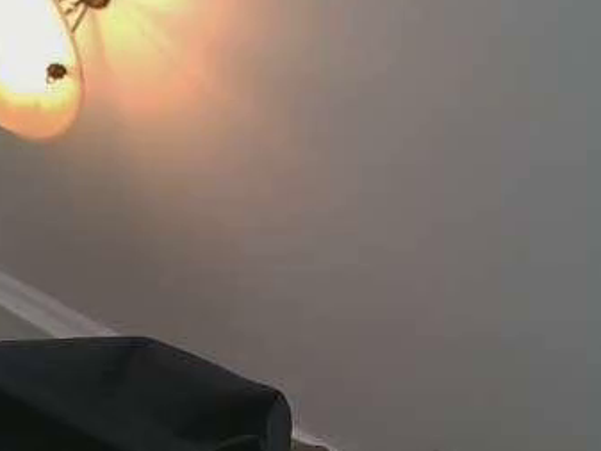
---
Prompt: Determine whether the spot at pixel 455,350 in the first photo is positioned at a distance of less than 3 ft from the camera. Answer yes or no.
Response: No.

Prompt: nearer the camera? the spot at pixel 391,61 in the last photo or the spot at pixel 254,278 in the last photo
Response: The spot at pixel 391,61 in the last photo.

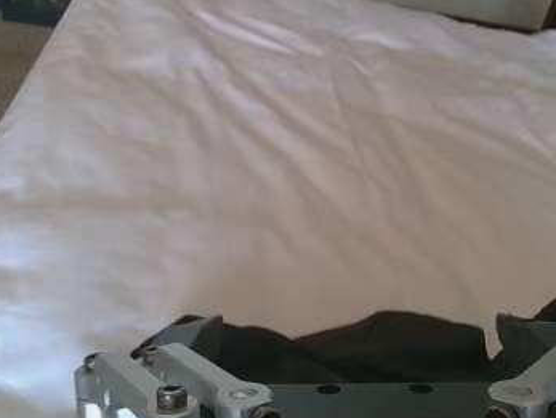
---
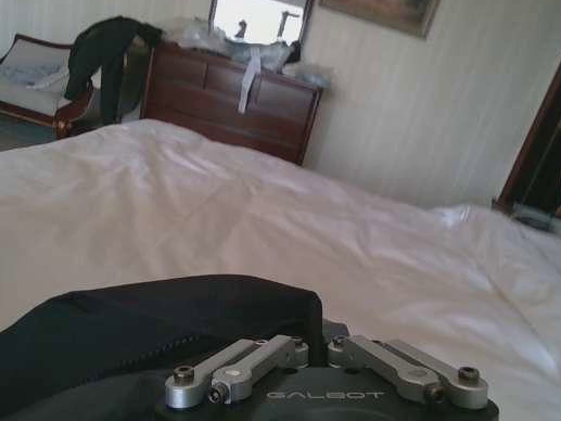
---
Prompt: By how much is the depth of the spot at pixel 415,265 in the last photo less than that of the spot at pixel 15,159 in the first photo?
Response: 6.0 ft.

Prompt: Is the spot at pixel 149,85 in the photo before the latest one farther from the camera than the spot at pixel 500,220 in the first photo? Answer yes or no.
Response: No.

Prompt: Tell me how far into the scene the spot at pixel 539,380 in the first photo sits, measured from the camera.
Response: 6.4 ft.

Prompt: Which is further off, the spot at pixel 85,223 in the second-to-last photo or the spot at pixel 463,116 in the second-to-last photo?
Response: The spot at pixel 463,116 in the second-to-last photo.

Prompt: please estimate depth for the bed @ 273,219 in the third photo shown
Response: 3.0 ft.

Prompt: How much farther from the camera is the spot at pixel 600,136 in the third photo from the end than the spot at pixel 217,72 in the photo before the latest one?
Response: 1.8 ft.

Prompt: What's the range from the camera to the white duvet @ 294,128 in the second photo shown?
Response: 2.8 ft.

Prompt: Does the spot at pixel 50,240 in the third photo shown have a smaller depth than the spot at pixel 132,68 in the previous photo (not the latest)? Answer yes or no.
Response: Yes.

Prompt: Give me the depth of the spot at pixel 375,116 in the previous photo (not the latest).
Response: 3.1 ft.

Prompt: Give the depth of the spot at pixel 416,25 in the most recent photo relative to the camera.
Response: 10.1 ft.

